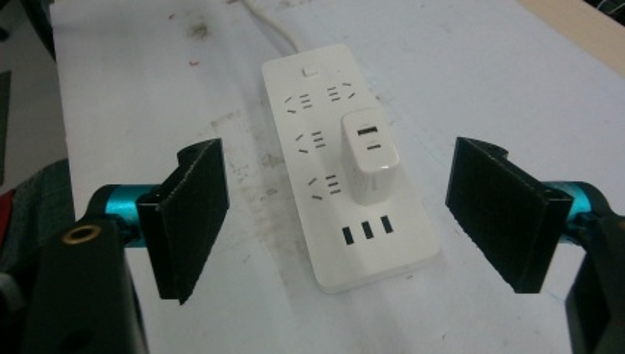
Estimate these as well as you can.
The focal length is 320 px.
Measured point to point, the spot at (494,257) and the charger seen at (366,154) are 120 millimeters apart.
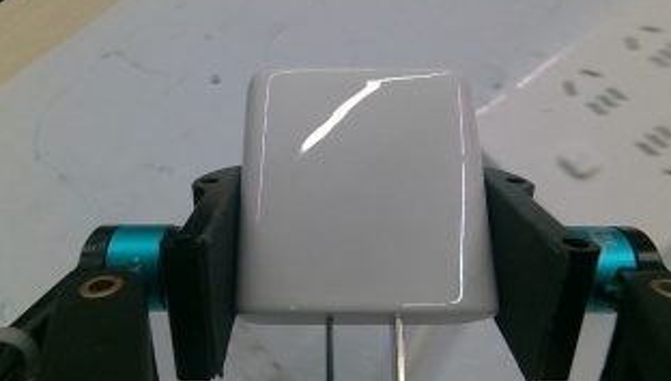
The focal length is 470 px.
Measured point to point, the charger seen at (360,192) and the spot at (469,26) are 207 millimeters apart.
